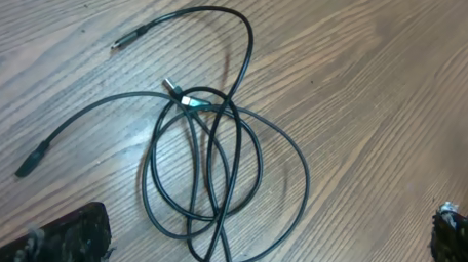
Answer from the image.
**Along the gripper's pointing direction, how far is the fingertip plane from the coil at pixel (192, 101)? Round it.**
24 centimeters

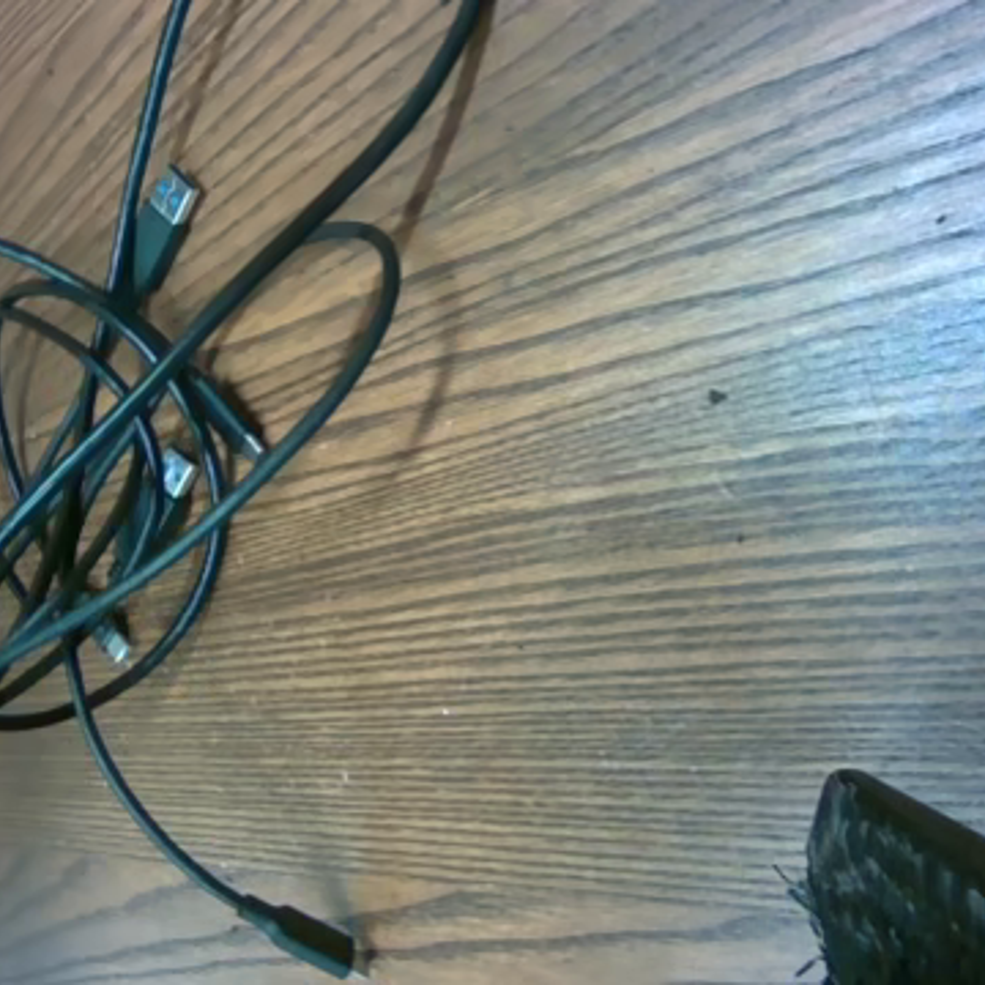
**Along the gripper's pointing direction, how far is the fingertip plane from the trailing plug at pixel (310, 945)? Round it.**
10 centimeters

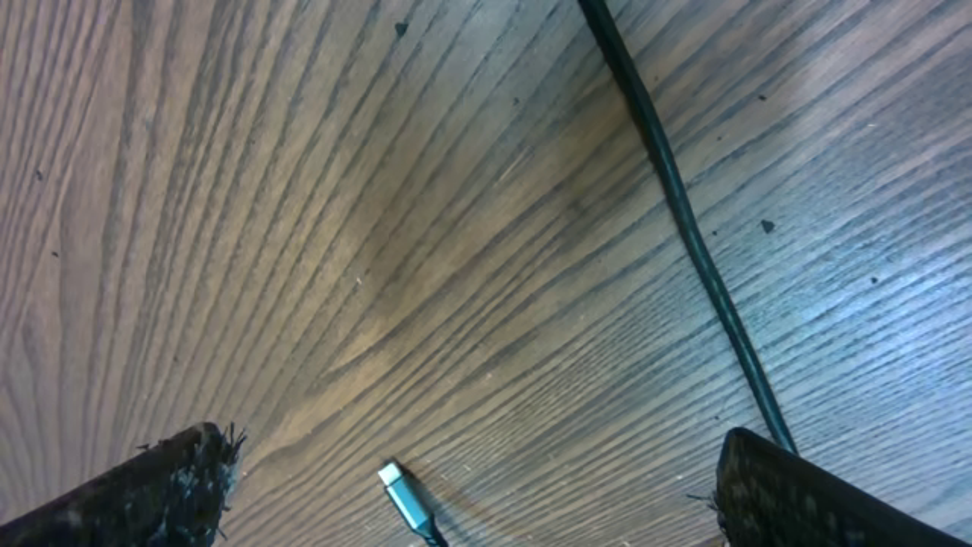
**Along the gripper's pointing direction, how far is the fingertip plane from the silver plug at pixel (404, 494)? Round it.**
8 centimeters

